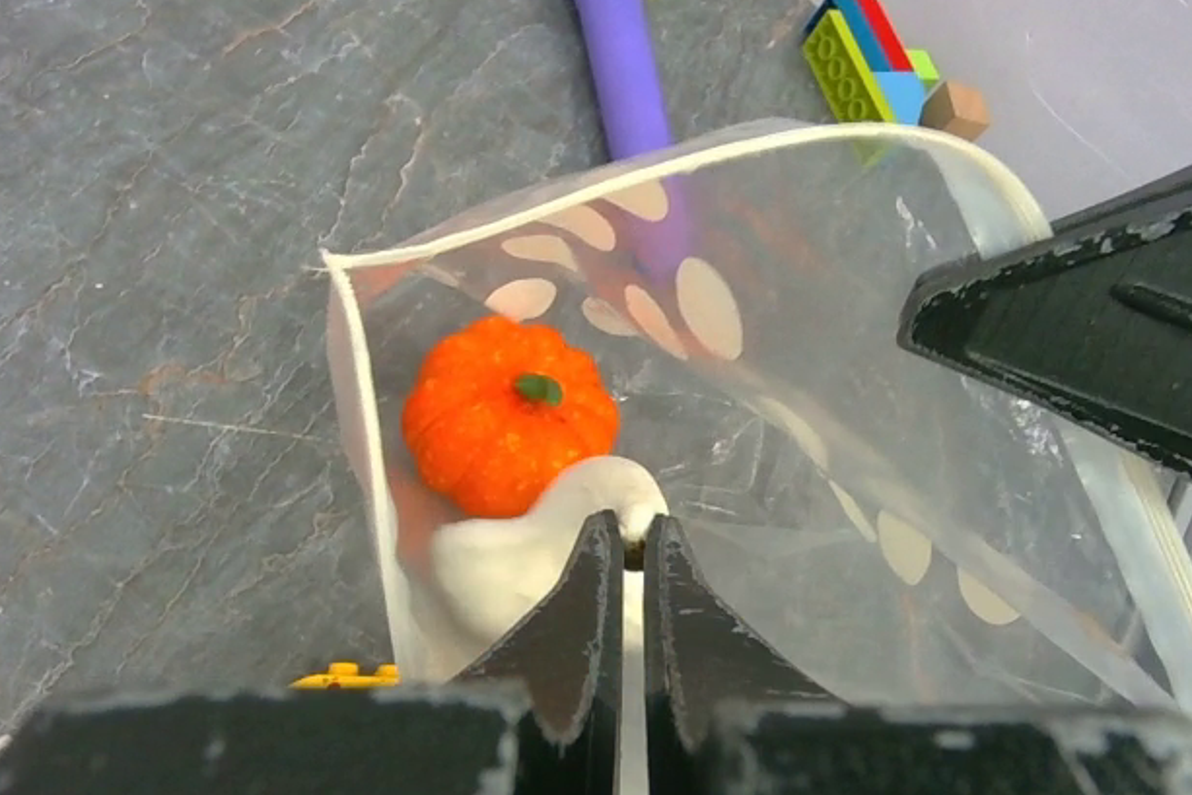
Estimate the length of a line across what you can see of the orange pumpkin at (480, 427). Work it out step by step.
Real span ≈ 7.6 cm
Edge pixels: (420, 471), (584, 354)
Span in the image = √((584 − 420)² + (471 − 354)²) = 201 px
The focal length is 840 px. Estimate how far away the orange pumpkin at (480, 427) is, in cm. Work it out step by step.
Depth = focal length × real span ÷ span in the image = 840 × 7.6 ÷ 201 = 31.8 cm
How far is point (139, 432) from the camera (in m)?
0.309
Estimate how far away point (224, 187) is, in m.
0.358
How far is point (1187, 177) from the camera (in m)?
0.143
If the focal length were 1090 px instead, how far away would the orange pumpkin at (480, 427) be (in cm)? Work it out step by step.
Depth = focal length × real span ÷ span in the image = 1090 × 7.6 ÷ 201 = 41.2 cm
